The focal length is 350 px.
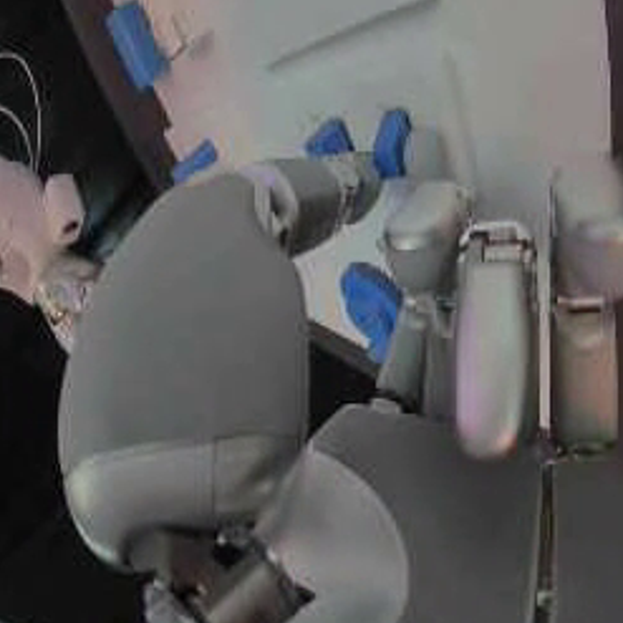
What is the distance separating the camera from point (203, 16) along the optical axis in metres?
0.167

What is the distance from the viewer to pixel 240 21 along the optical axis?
0.144 m

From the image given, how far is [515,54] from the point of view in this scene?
78 millimetres

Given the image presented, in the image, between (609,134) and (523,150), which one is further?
(523,150)

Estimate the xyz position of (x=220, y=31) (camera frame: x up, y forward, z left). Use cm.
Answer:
(12.8, 17.1, 5.8)

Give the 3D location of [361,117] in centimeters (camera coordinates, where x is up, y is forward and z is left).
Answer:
(6.5, 13.3, -2.0)

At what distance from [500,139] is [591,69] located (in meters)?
0.039

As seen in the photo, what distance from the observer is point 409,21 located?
3.77 inches

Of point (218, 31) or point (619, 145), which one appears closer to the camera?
point (619, 145)

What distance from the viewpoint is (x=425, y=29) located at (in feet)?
0.308

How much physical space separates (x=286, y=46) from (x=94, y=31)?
1.453 ft

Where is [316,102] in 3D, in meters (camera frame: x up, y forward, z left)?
(0.079, 0.150, -0.001)

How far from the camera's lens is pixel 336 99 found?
0.454ft

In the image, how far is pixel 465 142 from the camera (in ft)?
0.359

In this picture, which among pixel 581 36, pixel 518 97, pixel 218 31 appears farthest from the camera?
pixel 218 31

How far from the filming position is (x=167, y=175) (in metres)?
0.485

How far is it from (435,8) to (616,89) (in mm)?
62

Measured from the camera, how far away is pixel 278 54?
14.2 centimetres

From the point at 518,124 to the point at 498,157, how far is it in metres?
0.015

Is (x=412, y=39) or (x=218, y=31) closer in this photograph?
(x=412, y=39)

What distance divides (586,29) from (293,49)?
11.7 cm

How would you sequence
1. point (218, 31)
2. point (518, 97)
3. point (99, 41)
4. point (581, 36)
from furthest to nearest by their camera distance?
point (99, 41)
point (218, 31)
point (518, 97)
point (581, 36)

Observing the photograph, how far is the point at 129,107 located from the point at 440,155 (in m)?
0.494
